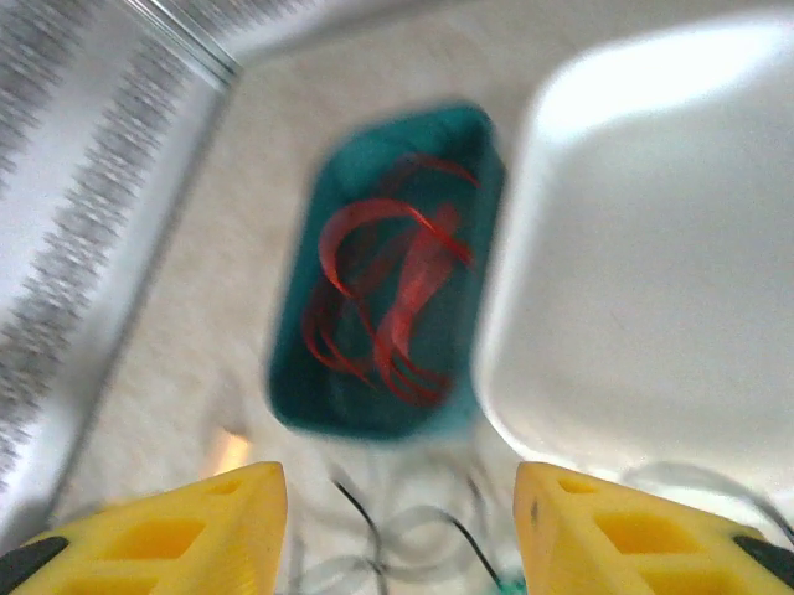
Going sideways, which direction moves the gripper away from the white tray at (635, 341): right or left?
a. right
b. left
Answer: b.
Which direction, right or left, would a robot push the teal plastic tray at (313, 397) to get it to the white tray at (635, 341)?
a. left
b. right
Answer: b.
